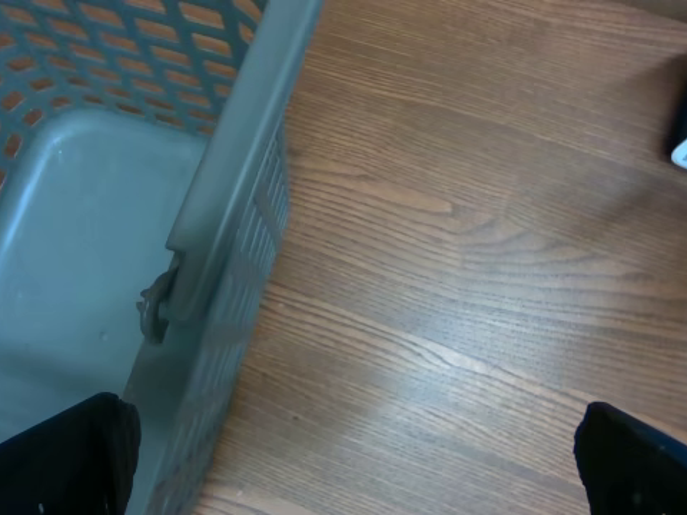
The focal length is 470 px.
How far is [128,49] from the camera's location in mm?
303

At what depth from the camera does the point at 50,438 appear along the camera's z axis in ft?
0.243

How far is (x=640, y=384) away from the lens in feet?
1.255

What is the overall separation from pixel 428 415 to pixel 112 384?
0.257 metres

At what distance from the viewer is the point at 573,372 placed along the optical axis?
0.386m

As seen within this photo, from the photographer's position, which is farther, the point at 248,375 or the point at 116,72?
the point at 248,375

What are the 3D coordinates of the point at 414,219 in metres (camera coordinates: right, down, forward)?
(0.063, -0.034, 0.412)

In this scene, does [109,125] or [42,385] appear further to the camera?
[109,125]

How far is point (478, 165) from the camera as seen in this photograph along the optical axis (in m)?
0.420

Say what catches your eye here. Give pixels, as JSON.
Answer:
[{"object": "grey mesh basket", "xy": [244, 158]}]

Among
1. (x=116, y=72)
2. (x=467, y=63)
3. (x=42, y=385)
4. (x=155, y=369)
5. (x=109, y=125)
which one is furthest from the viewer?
(x=467, y=63)

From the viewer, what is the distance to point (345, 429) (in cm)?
38.3

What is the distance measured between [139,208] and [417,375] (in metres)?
0.274

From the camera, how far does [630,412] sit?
1.242 ft

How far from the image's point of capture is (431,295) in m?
0.400

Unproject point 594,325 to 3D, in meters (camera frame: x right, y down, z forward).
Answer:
(0.215, 0.058, 0.392)

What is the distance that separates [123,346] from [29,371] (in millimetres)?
77

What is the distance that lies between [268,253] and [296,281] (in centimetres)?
5.4
